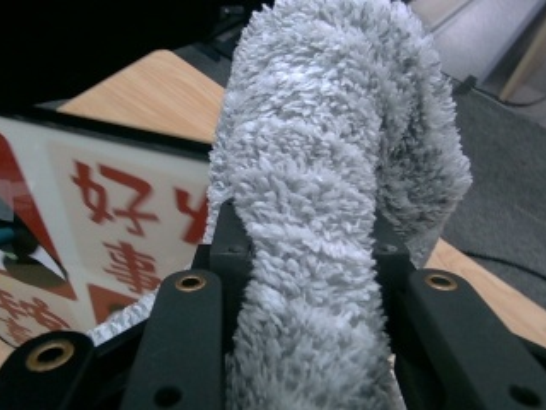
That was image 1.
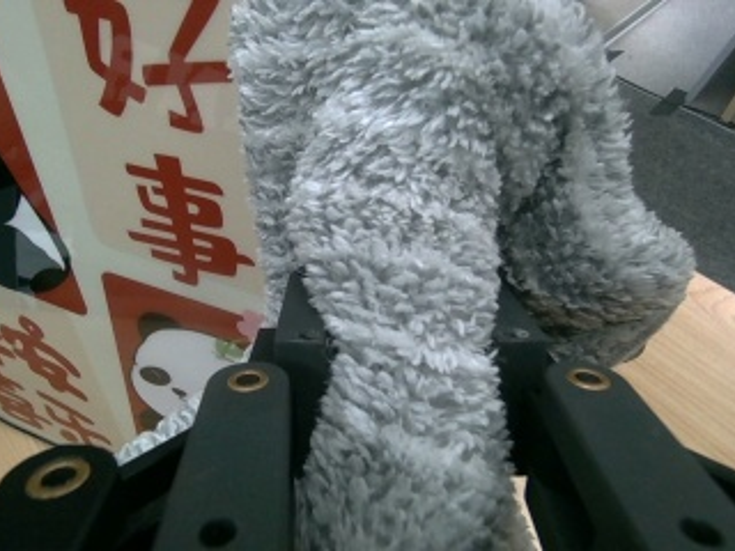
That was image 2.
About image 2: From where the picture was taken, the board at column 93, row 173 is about 164 mm away.
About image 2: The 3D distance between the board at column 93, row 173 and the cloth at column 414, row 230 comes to 135 mm.
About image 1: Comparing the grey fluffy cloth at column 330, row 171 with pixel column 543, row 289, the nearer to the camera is the grey fluffy cloth at column 330, row 171.
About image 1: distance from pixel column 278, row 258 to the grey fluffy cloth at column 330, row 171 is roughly 22 mm
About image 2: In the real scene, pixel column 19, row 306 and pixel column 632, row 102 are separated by 1612 mm, point to point.
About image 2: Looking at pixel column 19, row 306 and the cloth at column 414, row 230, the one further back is pixel column 19, row 306.
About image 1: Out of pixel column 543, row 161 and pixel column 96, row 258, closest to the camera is pixel column 96, row 258.
